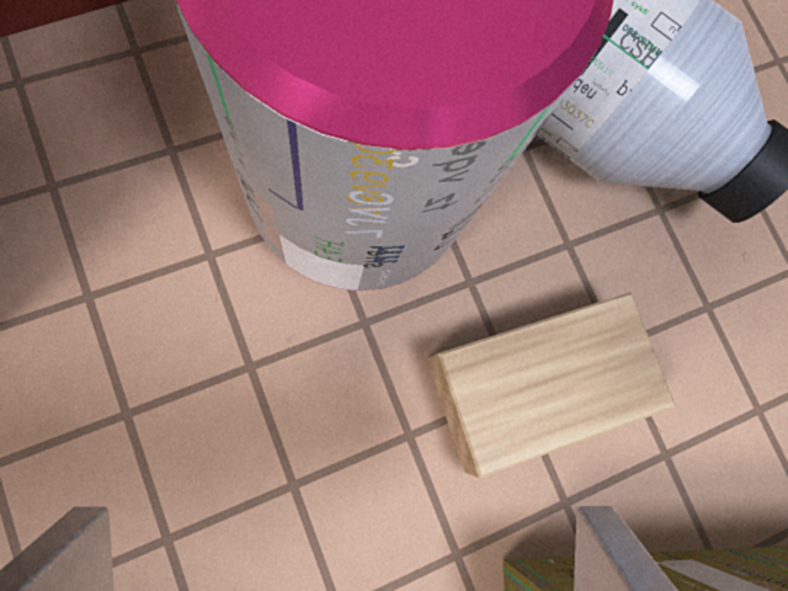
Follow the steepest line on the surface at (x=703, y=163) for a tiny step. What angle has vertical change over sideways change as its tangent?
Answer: roughly 65°
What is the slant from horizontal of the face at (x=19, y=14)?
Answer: roughly 90°
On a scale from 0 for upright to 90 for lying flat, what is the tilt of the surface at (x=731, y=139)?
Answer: roughly 47°
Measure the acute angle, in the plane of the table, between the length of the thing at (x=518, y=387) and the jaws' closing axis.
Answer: roughly 18°
